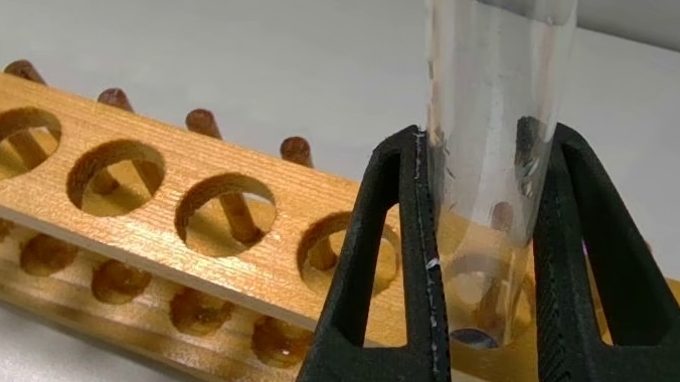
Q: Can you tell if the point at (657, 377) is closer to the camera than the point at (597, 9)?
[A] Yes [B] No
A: [A] Yes
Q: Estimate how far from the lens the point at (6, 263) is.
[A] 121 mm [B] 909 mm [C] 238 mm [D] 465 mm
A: [C] 238 mm
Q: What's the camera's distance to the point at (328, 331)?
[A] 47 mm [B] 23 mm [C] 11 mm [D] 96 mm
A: [D] 96 mm
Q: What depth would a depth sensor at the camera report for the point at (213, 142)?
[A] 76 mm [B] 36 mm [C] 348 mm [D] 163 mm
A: [D] 163 mm
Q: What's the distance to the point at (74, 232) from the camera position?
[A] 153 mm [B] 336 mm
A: [A] 153 mm
